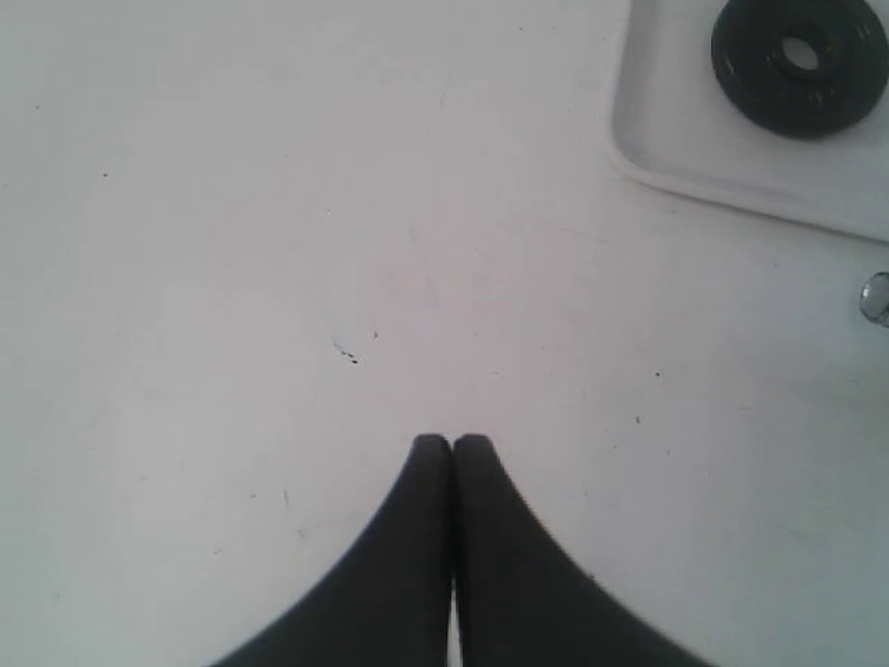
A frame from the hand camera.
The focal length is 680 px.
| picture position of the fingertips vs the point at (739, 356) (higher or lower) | Lower |
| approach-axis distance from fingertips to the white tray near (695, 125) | 27.9 cm |
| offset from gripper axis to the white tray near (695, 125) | Right 13.4 cm, up 3.1 cm |
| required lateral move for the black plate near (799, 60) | Right |
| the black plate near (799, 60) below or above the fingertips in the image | Above |
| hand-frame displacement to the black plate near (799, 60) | Right 19.1 cm, up 6.3 cm, forward 29.4 cm |
